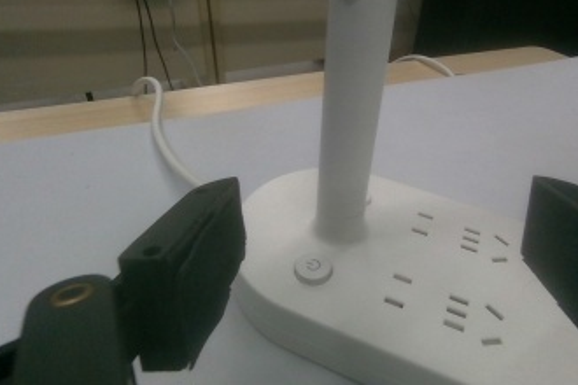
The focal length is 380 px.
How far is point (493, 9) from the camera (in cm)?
120.6
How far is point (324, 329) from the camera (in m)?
0.143
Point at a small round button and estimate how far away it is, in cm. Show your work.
Position in the image: (314, 268)
Edge pixels: (295, 269), (331, 269)
Span in pixels = 331 - 295 = 36 px
Real span ≈ 1.5 cm
Depth = focal length * real span / span in pixels = 380 * 1.5 / 36 = 15.8 cm
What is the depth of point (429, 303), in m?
0.153
